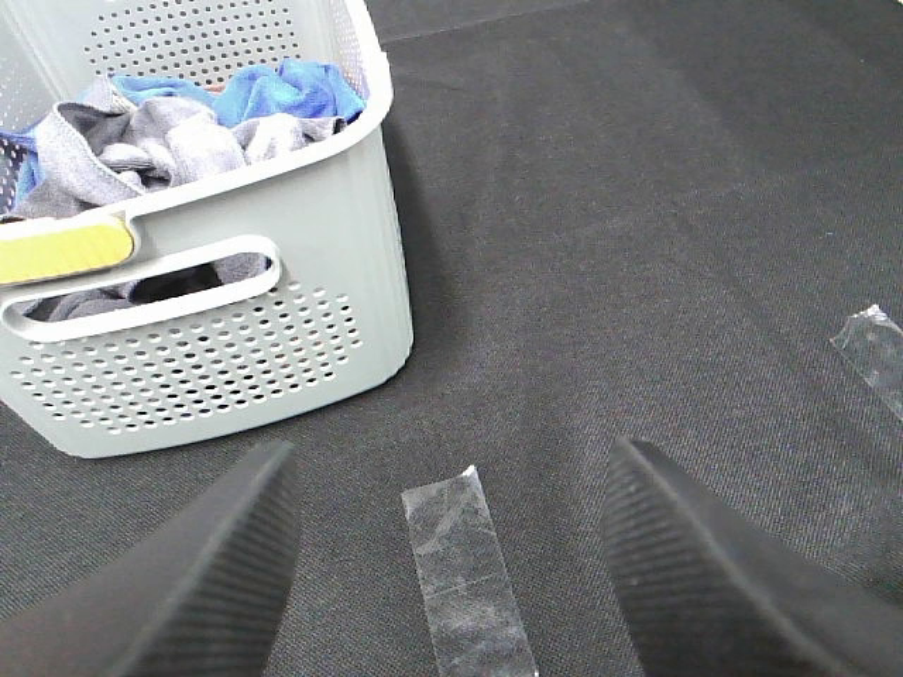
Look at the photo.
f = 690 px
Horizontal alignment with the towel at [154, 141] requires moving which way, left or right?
The answer is left.

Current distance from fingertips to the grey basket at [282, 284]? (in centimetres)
Something like 23.2 cm.

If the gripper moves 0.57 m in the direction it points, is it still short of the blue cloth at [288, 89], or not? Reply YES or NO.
NO

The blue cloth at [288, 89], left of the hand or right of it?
The blue cloth at [288, 89]? left.

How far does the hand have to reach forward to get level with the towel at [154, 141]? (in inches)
13.5 in forward.

